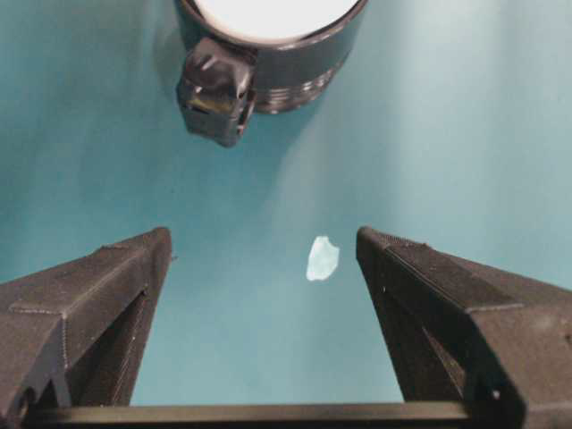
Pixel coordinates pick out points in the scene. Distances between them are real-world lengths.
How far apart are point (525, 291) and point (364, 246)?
5.8 cm

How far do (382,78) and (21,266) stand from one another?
0.544ft

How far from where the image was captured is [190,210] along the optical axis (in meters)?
0.228

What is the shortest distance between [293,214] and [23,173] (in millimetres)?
110

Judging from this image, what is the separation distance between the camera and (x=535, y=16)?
252mm

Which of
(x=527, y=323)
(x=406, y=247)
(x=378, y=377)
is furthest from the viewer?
(x=378, y=377)

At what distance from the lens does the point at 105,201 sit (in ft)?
0.745

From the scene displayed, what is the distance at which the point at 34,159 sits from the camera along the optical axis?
22.9 cm

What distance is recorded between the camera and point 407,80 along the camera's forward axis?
244mm

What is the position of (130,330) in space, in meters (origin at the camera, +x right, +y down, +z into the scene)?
(-0.034, 0.028, 0.135)

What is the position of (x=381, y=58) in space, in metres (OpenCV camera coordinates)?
(0.046, -0.066, 0.245)

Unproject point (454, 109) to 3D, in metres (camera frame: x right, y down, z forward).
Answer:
(0.076, -0.043, 0.242)

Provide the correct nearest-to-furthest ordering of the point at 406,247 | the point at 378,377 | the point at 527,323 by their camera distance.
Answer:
the point at 527,323 < the point at 406,247 < the point at 378,377

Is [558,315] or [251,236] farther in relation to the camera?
[251,236]

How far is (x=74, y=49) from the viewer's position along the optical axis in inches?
9.46

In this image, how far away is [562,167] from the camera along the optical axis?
238 mm

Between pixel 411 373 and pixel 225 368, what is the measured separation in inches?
4.02

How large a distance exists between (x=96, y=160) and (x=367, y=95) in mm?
116

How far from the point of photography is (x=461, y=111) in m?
0.242

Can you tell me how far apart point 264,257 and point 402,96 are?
9.1 cm

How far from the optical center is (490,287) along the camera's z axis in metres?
0.107

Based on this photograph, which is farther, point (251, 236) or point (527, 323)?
point (251, 236)

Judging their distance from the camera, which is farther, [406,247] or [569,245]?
[569,245]
